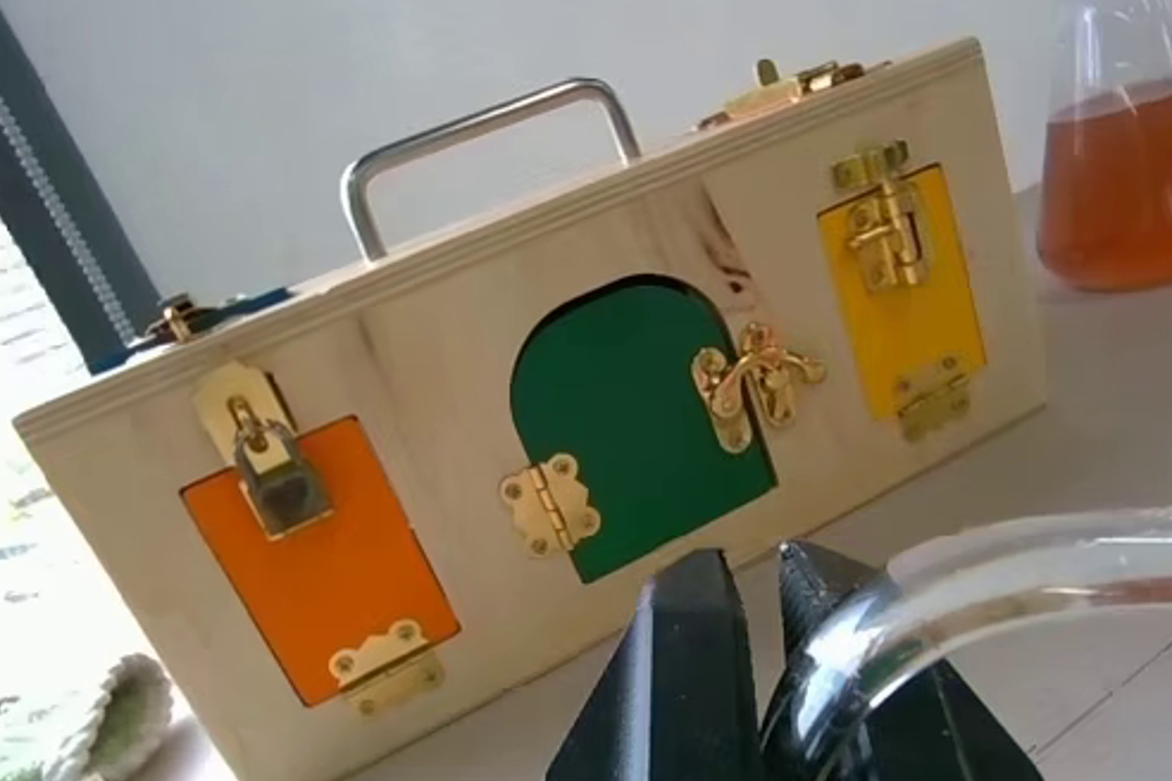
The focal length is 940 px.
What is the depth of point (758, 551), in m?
0.310
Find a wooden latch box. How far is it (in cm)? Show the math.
Pixel: (587, 501)
Endpoints: (120, 590), (994, 129)
Size in the image = sqrt((994 - 120)^2 + (590 - 129)^2) = 988 px
True size: about 29.8 cm
Depth = focal length * true size / size in the image = 940 * 29.8 / 988 = 28.4 cm
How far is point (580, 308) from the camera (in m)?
0.268
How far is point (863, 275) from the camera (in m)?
0.303
